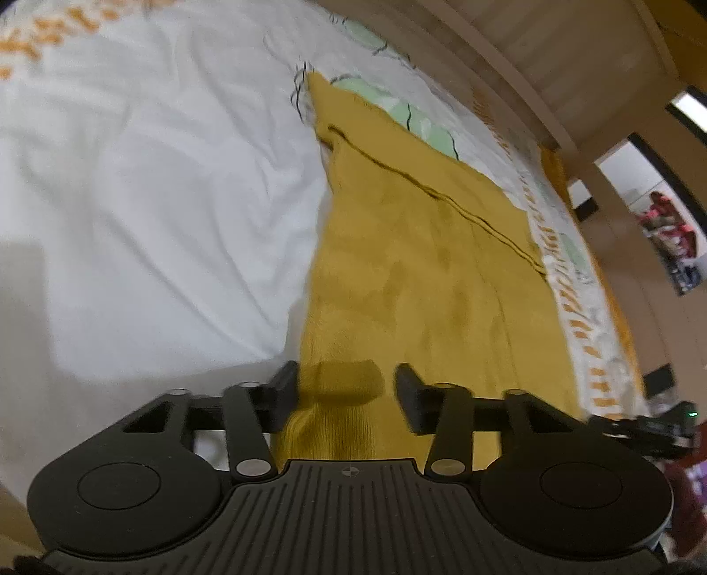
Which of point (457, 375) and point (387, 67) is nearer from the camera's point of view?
point (457, 375)

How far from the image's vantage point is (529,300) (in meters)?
0.344

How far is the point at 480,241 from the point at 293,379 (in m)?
0.295

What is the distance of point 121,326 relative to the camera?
4.12 inches

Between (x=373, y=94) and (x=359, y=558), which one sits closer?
(x=359, y=558)

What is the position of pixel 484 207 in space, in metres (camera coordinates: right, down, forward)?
(0.179, -0.118, 0.397)

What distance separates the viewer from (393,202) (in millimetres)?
268

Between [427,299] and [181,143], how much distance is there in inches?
7.53

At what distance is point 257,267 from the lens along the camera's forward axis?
6.35 inches

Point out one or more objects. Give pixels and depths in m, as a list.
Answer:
- mustard knit garment [424,274]: 0.238 m

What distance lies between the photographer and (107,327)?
10.0 centimetres

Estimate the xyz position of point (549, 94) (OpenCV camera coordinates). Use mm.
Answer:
(818, -819, 960)

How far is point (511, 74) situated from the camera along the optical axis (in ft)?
2.981

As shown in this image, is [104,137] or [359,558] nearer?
[359,558]

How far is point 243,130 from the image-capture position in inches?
7.91

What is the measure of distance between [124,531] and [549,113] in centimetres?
150.5

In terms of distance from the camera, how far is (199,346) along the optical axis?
124 mm

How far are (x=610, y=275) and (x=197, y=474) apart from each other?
1.265 meters
